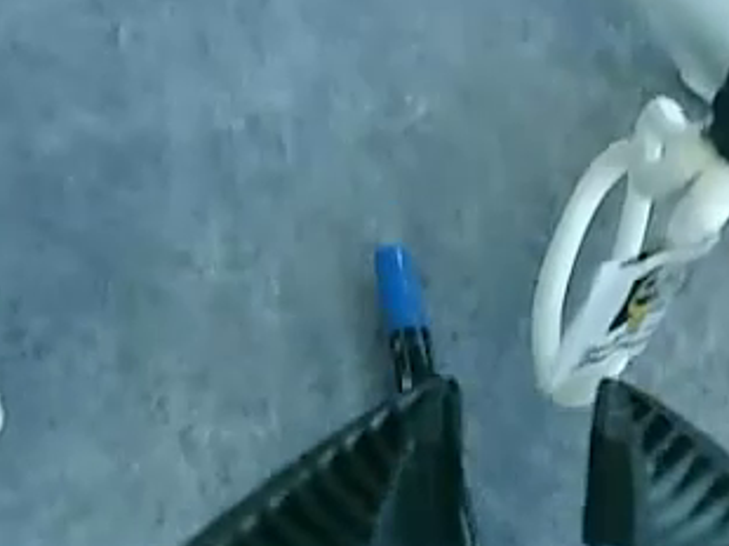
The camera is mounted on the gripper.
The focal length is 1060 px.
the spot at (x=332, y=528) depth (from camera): 10.6 centimetres
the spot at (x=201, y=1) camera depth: 32.4 centimetres
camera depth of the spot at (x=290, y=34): 32.2 centimetres
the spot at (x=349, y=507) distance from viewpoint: 10.9 centimetres
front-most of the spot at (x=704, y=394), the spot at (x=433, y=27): the spot at (x=704, y=394)
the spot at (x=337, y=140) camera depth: 30.0 centimetres
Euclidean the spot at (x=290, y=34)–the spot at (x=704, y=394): 16.1 centimetres
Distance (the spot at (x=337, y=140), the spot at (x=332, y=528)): 20.4 centimetres
